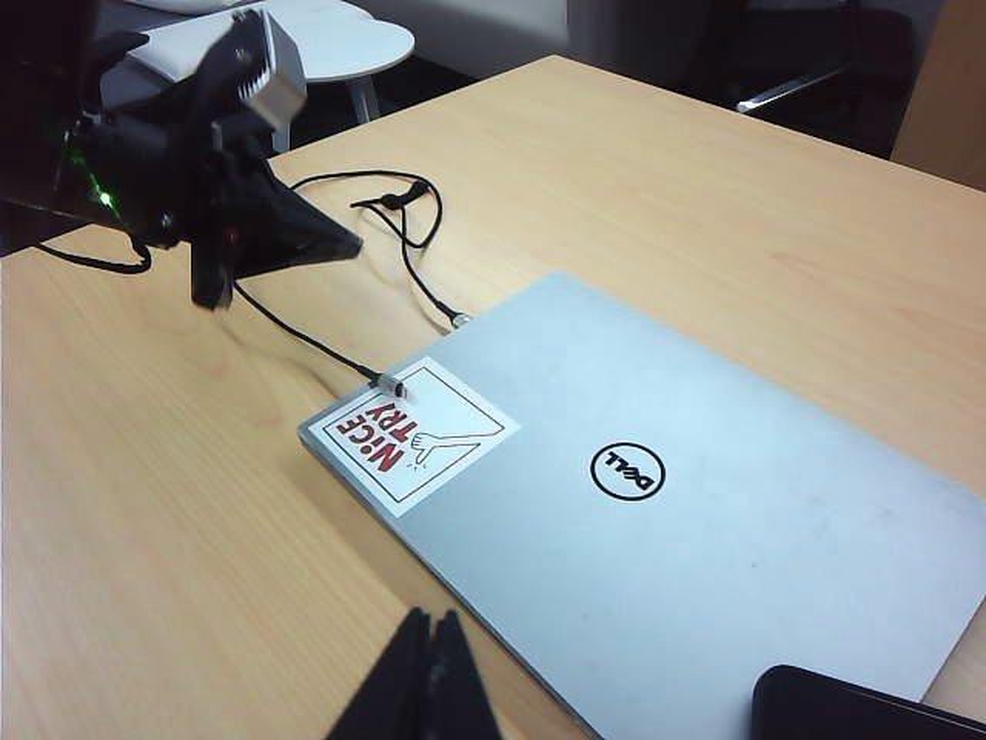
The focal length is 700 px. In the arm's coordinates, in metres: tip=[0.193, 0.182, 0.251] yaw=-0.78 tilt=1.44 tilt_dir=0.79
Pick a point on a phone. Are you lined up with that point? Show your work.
Phone: pixel (798, 705)
Where the gripper would land if lowered straight down: below the picture
Offset right in the picture ≈ 0.125 m
Offset up in the picture ≈ 0.081 m
Picture right, in the arm's axes = (cos(yaw), sin(yaw)) = (cos(-0.78), sin(-0.78)) = (0.711, -0.703)
Picture up, in the arm's axes = (-sin(yaw), cos(yaw)) = (0.703, 0.711)
Move = offset right × picture right + offset up × picture up = 0.125 × (0.711, -0.703) + 0.081 × (0.703, 0.711) = (0.146, -0.030) m
Goal = tip + move = (0.193, 0.182) + (0.146, -0.030) = (0.339, 0.152) m
Length of the move = √(0.146² + (-0.030)²) = 0.149 m
Lined up (within 0.02 m)? 0.149 ≥ 0.02, so no
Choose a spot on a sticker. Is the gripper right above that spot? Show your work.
Sticker: pixel (402, 446)
Where the gripper would land if lowered straight down: below the picture
Offset right in the picture ≈ -0.050 m
Offset up in the picture ≈ 0.231 m
Picture right, in the arm's axes = (cos(yaw), sin(yaw)) = (cos(-0.78), sin(-0.78)) = (0.711, -0.703)
Picture up, in the arm's axes = (-sin(yaw), cos(yaw)) = (0.703, 0.711)
Move = offset right × picture right + offset up × picture up = -0.050 × (0.711, -0.703) + 0.231 × (0.703, 0.711) = (0.127, 0.199) m
Goal = tip + move = (0.193, 0.182) + (0.127, 0.199) = (0.320, 0.381) m
Length of the move = √(0.127² + 0.199²) = 0.236 m
Lined up (within 0.02 m)? 0.236 ≥ 0.02, so no
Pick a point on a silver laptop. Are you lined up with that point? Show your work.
Silver laptop: pixel (666, 531)
Where the gripper would land if lowered straight down: below the picture
Offset right in the picture ≈ 0.091 m
Offset up in the picture ≈ 0.173 m
Picture right, in the arm's axes = (cos(yaw), sin(yaw)) = (cos(-0.78), sin(-0.78)) = (0.711, -0.703)
Picture up, in the arm's axes = (-sin(yaw), cos(yaw)) = (0.703, 0.711)
Move = offset right × picture right + offset up × picture up = 0.091 × (0.711, -0.703) + 0.173 × (0.703, 0.711) = (0.186, 0.059) m
Goal = tip + move = (0.193, 0.182) + (0.186, 0.059) = (0.379, 0.241) m
Length of the move = √(0.186² + 0.059²) = 0.195 m
Lined up (within 0.02 m)? 0.195 ≥ 0.02, so no
